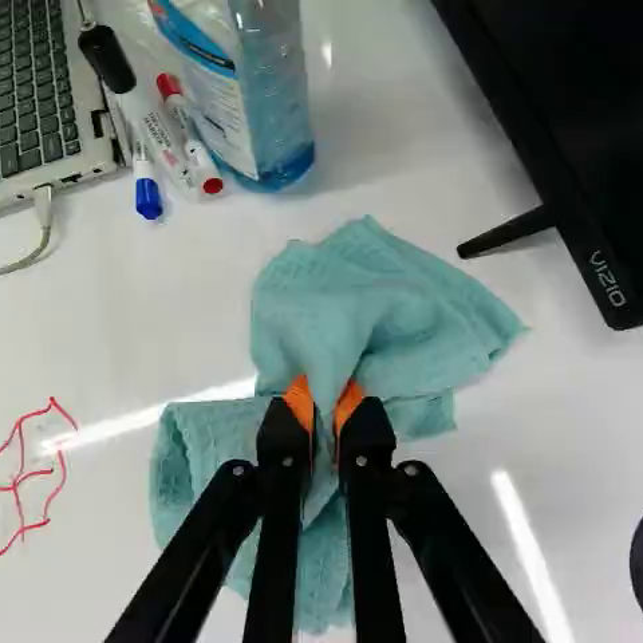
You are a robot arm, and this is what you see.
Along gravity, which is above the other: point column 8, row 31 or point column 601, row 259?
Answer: It's point column 601, row 259.
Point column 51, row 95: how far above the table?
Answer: Its height is 1.6 centimeters.
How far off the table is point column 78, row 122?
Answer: It's 1.6 centimeters up.
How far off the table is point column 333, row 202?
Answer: Its height is 0.0 centimeters.
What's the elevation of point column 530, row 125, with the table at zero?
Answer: Its height is 5.8 centimeters.
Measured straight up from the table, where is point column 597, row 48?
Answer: Its height is 10.7 centimeters.
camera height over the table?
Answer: The camera is at 22.0 centimeters.
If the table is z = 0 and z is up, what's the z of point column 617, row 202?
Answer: Its height is 7.7 centimeters.
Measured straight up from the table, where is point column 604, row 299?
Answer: It's 4.8 centimeters up.
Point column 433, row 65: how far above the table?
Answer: Its height is 0.0 centimeters.
